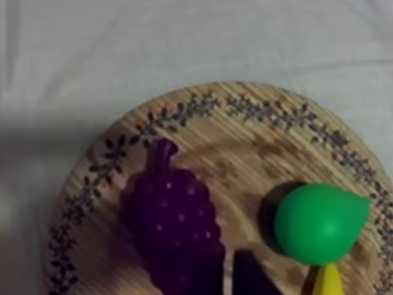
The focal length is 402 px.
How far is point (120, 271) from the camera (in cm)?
31.6
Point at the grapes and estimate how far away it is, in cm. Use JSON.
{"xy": [173, 225], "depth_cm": 27.8}
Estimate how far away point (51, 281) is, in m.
0.298
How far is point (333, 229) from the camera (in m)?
0.291
